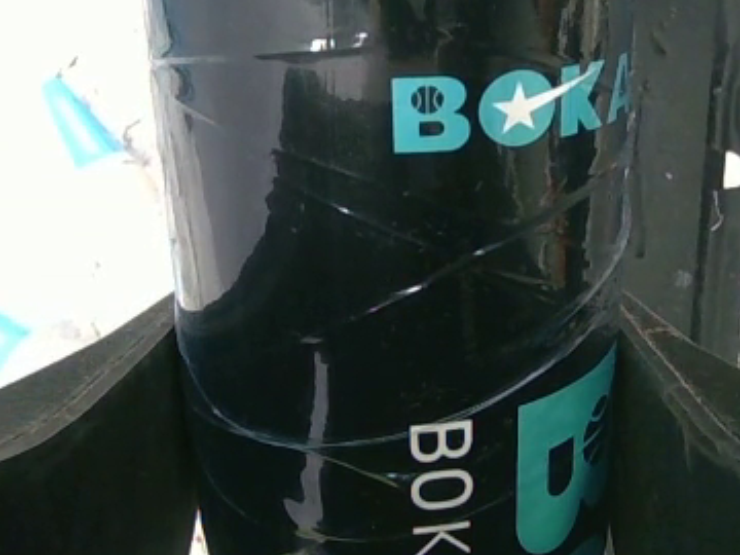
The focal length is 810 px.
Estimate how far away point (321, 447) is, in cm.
9.2
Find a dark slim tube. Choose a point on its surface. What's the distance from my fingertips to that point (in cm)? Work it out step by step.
Where the fingertips would meet: pixel (406, 302), depth ≈ 14.9 cm
Dark slim tube: pixel (391, 27), depth ≈ 7.7 cm
Ahead = object depth - fingertip depth = 7.7 - 14.9 = -7.2 cm
Right of the fingertips ≈ 0.2 cm
Down from the fingertips ≈ -3.5 cm
Distance = √(ahead² + right² + down²) = √((-7.2)² + 0.2² + (-3.5)²) = 8.0 cm
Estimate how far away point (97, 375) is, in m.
0.10
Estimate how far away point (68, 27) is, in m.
0.34
